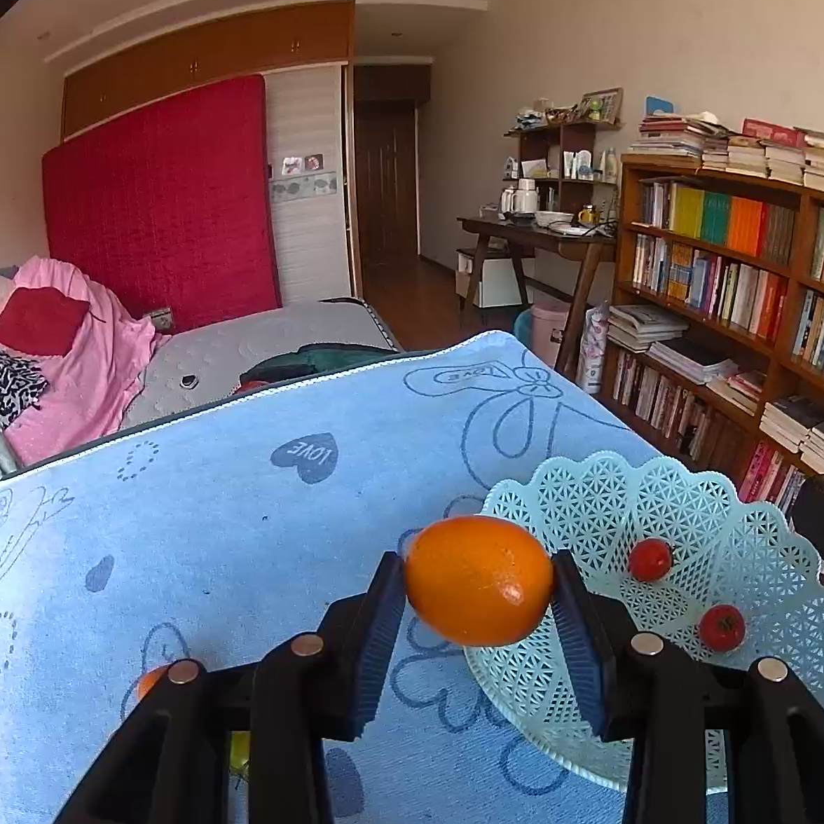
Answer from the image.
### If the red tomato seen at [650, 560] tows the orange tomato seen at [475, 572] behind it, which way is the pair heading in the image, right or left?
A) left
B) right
B) right

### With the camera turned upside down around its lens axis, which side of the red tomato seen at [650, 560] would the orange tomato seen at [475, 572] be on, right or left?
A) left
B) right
B) right

